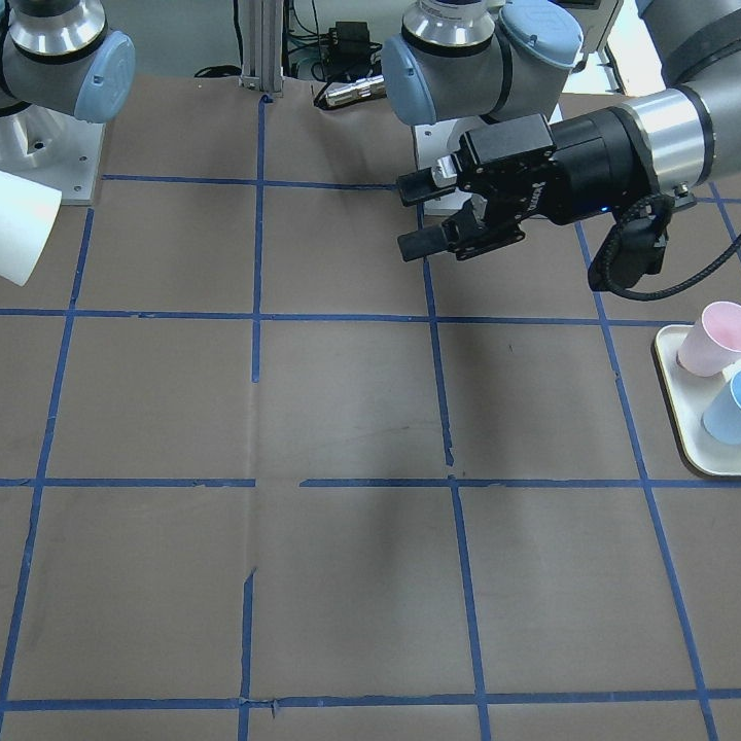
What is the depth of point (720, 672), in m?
0.77
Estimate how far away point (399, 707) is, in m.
0.74
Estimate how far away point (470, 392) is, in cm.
93.2
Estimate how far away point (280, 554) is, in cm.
80.8
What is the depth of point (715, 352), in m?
0.90
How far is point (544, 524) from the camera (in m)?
0.84
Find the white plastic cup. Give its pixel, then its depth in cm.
(4, 222), 51.1 cm
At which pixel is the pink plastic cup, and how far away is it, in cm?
(722, 332), 93.9 cm
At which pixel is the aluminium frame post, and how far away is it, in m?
(262, 70), 1.162 m
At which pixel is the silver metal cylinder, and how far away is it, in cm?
(364, 89), 117.6 cm
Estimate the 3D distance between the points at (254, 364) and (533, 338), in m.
0.38
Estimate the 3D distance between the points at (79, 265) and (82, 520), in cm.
36.8
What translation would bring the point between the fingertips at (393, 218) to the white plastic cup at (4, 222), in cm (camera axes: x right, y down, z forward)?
-28.1, 0.9, -3.0
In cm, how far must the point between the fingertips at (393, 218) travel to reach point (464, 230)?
6.5
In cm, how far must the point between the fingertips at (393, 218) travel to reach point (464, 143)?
8.8
